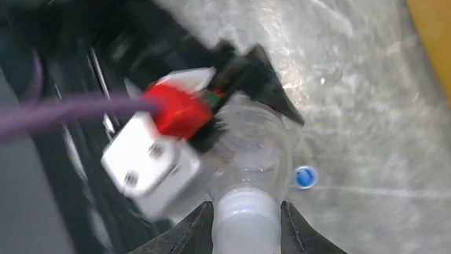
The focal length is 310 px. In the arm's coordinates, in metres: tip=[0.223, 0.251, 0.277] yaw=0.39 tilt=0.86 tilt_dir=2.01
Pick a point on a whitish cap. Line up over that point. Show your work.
Whitish cap: pixel (246, 230)
Going straight down, the gripper lands at: (246, 209)
Gap right in the image ≈ 0.002 m
Gap up in the image ≈ -0.005 m
Image right, in the arm's axes = (cos(yaw), sin(yaw)) = (cos(0.39), sin(0.39)) = (0.925, 0.380)
Image up, in the arm's axes = (-sin(yaw), cos(yaw)) = (-0.380, 0.925)
Move = gap right × image right + gap up × image up = 0.002 × (0.925, 0.380) + (-0.005) × (-0.380, 0.925) = (0.004, -0.004) m
Goal = tip + move = (0.223, 0.251) + (0.004, -0.004) = (0.227, 0.247) m
Length of the move = √(0.004² + (-0.004)²) = 0.006 m
Lined up before the move (within 0.02 m)? 0.006 < 0.02, so yes
